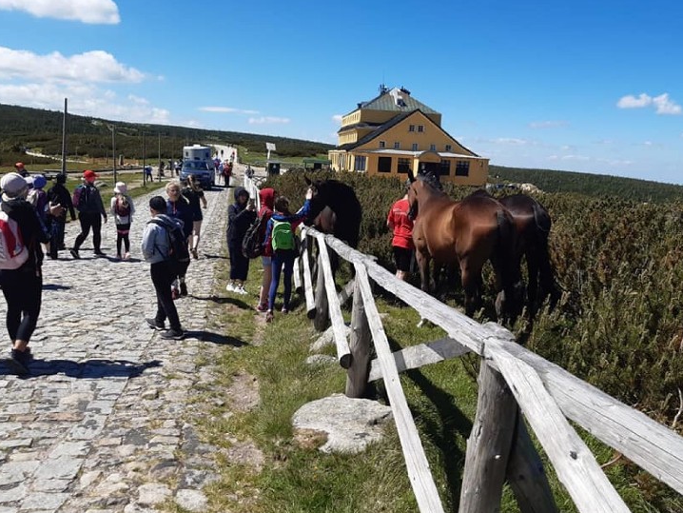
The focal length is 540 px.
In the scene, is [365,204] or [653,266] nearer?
[653,266]

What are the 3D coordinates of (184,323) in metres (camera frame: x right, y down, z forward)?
(-2.38, 1.01, 8.22)

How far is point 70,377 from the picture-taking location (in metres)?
5.86

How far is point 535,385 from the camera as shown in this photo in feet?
6.89

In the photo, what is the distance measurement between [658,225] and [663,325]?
14.4 feet

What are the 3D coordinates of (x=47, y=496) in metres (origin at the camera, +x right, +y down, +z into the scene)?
(-2.03, 1.65, 3.73)

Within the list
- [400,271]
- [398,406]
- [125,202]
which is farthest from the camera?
[125,202]

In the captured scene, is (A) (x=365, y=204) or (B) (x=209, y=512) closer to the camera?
(B) (x=209, y=512)

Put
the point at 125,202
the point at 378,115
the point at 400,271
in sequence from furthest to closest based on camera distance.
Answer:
the point at 378,115 → the point at 125,202 → the point at 400,271

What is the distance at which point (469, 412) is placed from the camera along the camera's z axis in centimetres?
471

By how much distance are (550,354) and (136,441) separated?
12.3 ft

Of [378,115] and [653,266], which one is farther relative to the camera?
[378,115]

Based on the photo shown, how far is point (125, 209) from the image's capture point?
12710 mm

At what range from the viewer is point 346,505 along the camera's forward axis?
3512 mm

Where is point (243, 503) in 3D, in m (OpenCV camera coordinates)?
(-0.69, 1.74, 3.78)

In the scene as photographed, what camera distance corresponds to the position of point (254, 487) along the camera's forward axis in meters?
3.95

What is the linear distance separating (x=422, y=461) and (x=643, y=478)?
160 centimetres

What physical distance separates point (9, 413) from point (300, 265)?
613cm

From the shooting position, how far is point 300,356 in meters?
6.52

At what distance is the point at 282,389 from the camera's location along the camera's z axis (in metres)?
5.48

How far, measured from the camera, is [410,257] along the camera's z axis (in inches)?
384

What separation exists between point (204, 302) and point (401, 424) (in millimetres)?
6808

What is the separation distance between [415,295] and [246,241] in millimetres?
5221
